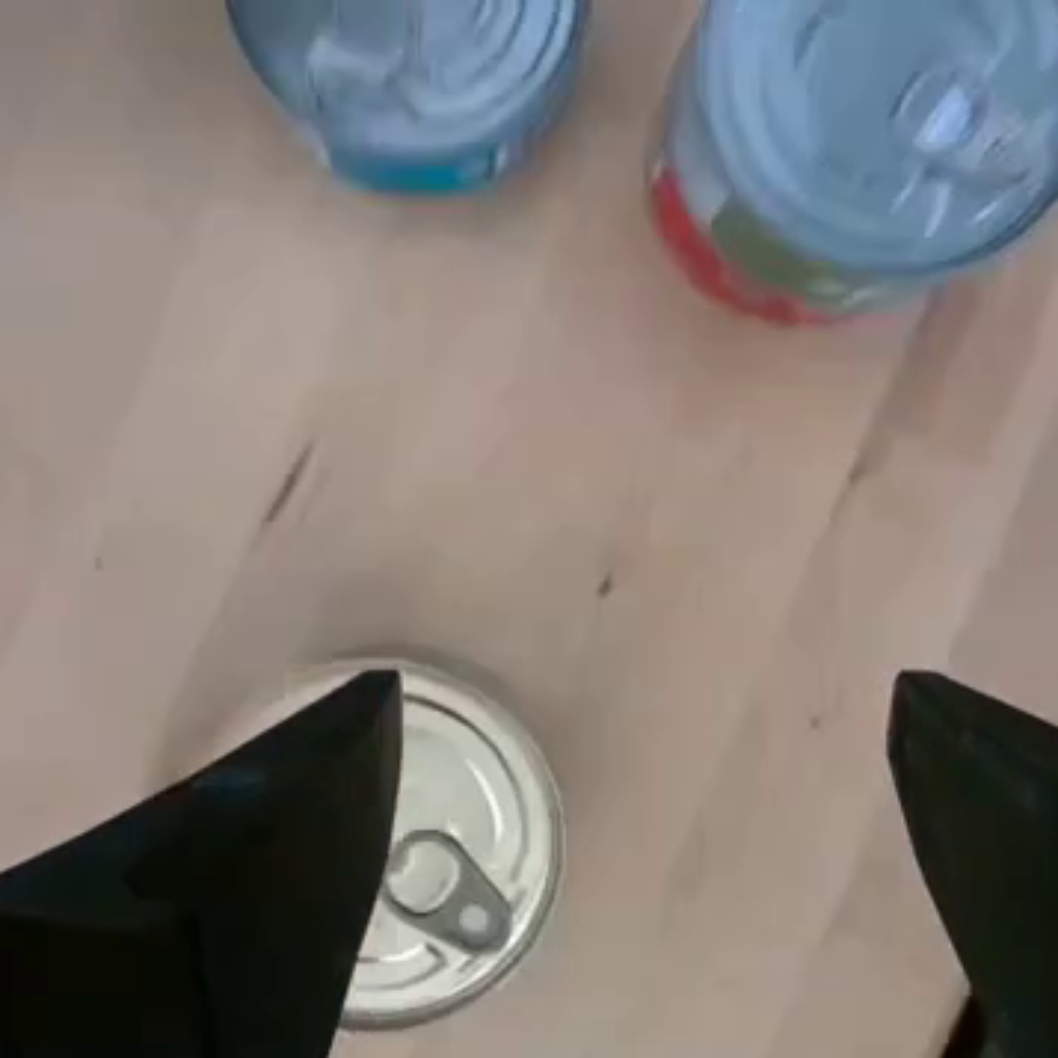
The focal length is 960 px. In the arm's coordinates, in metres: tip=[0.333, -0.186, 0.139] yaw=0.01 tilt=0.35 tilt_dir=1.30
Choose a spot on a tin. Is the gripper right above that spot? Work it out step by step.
Tin: pixel (472, 875)
Spot straight below the gripper: (513, 603)
Error right in the picture ~ -0.013 m
Error up in the picture ~ -0.058 m
Picture right, in the arm's axes = (cos(yaw), sin(yaw)) = (cos(0.01), sin(0.01)) = (1.000, 0.010)
Picture up, in the arm's axes = (-sin(yaw), cos(yaw)) = (-0.010, 1.000)
Move = error right * picture right + error up * picture up = -0.013 * (1.000, 0.010) + (-0.058) * (-0.010, 1.000) = (-0.012, -0.058) m
Goal = tip + move = (0.333, -0.186) + (-0.012, -0.058) = (0.321, -0.244) m
Distance to move = sqrt((-0.012)**2 + (-0.058)**2) = 0.059 m
Lined up (within 0.02 m)? 0.059 >= 0.02, so no
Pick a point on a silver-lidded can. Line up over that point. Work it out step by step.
Silver-lidded can: pixel (419, 84)
Spot straight below the gripper: (513, 603)
Error right in the picture ~ -0.024 m
Error up in the picture ~ 0.125 m
Picture right, in the arm's axes = (cos(yaw), sin(yaw)) = (cos(0.01), sin(0.01)) = (1.000, 0.010)
Picture up, in the arm's axes = (-sin(yaw), cos(yaw)) = (-0.010, 1.000)
Move = error right * picture right + error up * picture up = -0.024 * (1.000, 0.010) + 0.125 * (-0.010, 1.000) = (-0.025, 0.125) m
Goal = tip + move = (0.333, -0.186) + (-0.025, 0.125) = (0.308, -0.061) m
Distance to move = sqrt((-0.025)**2 + 0.125**2) = 0.127 m
Lined up before moving (within 0.02 m)? 0.127 >= 0.02, so no
